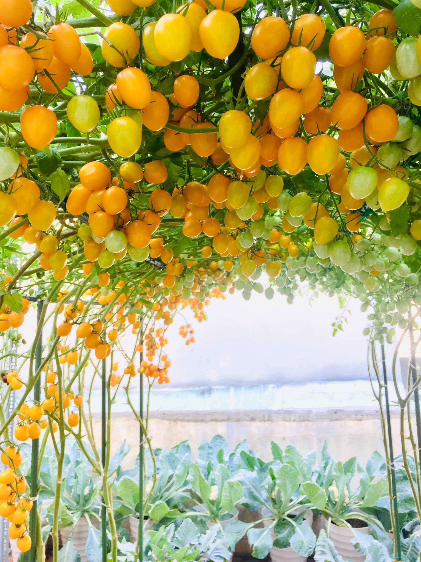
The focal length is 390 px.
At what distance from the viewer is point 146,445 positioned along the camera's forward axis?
3.52 meters

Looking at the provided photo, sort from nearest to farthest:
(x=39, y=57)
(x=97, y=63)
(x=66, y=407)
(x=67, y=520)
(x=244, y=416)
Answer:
(x=39, y=57) < (x=97, y=63) < (x=66, y=407) < (x=67, y=520) < (x=244, y=416)

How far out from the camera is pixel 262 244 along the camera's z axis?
3.75 feet

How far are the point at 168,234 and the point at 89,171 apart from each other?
68cm

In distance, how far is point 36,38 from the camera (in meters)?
0.26

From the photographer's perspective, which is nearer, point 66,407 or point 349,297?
point 66,407

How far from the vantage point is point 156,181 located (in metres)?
0.47

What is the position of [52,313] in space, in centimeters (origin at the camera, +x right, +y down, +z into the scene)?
(-59, 12, 149)

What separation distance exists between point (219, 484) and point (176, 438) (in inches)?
37.4

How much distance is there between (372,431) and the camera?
3.35m

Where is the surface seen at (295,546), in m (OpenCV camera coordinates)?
(0.47, 1.48, 2.20)

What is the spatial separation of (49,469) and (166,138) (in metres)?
3.02

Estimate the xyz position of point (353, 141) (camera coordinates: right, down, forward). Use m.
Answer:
(0.14, -0.13, 0.37)

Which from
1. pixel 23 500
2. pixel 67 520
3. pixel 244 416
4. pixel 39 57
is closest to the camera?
pixel 39 57

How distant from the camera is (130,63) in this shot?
30 cm

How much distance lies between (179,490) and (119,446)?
3.20 feet

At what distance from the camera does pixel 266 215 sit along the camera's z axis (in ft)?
3.15

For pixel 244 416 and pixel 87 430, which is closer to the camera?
pixel 87 430

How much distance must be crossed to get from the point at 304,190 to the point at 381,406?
1.73 metres

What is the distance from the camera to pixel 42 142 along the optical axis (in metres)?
0.29

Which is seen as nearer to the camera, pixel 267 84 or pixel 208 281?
pixel 267 84

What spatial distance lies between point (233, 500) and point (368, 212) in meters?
2.41

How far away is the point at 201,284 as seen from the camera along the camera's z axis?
1675 mm
